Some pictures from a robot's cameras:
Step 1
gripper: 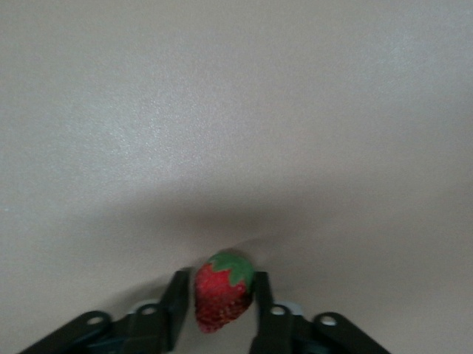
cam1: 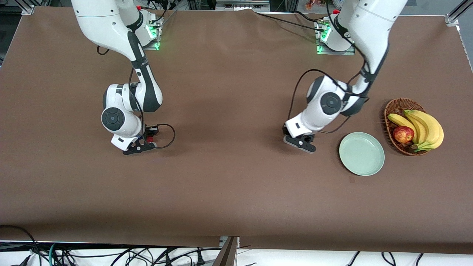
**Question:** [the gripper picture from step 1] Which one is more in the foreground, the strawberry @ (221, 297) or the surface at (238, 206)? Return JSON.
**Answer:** {"value": "strawberry @ (221, 297)"}

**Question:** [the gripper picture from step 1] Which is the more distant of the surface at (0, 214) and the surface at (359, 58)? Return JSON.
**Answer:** {"value": "surface at (359, 58)"}

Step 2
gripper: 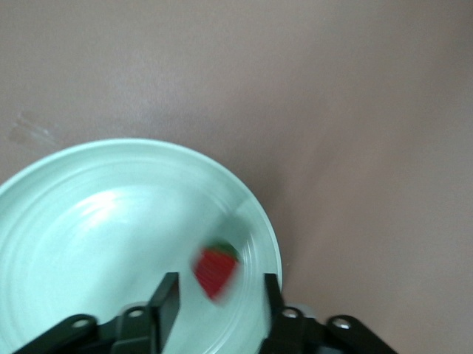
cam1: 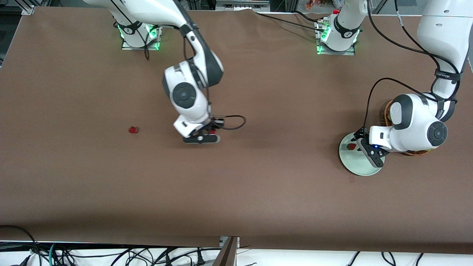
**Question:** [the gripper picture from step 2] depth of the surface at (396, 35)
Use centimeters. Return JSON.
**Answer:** {"value_cm": 24.7}

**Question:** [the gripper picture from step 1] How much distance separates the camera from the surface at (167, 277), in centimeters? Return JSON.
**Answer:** {"value_cm": 15.7}

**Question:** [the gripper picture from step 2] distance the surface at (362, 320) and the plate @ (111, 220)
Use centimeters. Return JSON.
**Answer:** {"value_cm": 23.1}

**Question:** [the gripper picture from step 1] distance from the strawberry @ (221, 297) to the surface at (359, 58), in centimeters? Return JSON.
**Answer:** {"value_cm": 15.6}

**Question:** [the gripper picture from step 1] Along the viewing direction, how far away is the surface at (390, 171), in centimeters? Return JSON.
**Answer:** {"value_cm": 17.5}

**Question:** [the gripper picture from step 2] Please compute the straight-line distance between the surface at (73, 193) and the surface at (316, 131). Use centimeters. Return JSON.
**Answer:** {"value_cm": 18.4}

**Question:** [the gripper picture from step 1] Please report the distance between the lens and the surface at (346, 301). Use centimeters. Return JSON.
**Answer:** {"value_cm": 17.3}

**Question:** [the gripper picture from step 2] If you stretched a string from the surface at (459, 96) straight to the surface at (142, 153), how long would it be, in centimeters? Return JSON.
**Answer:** {"value_cm": 29.0}

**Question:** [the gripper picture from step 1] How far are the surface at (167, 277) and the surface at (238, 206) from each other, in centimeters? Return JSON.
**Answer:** {"value_cm": 5.5}

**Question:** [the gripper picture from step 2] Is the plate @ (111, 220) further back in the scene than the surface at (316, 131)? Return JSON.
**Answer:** {"value": false}

